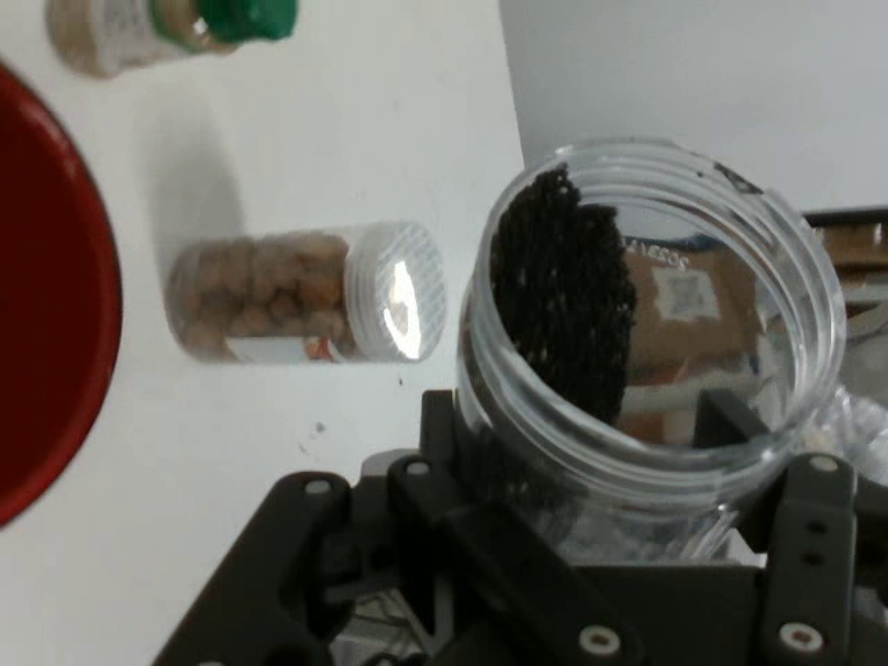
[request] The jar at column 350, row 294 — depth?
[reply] 35.6 centimeters.
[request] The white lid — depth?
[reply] 36.1 centimeters.
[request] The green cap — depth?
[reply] 31.6 centimeters.
